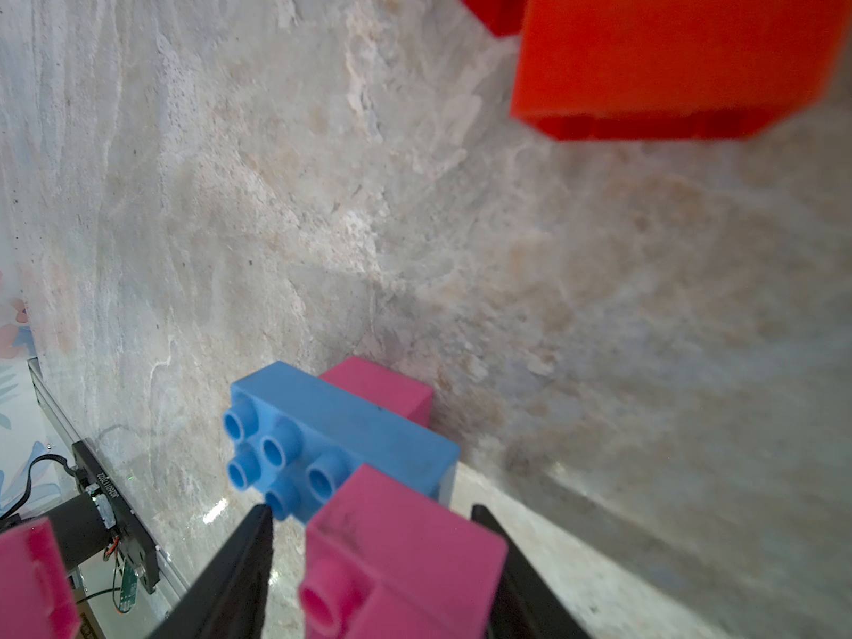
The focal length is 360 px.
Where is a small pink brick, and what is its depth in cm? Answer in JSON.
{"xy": [403, 566], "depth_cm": 6.0}
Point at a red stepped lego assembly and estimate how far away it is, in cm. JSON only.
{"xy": [630, 70], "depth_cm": 4.4}
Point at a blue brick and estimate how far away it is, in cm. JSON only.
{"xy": [304, 431], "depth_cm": 9.0}
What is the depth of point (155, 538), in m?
0.342
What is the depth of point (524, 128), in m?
0.079
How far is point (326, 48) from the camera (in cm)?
10.5
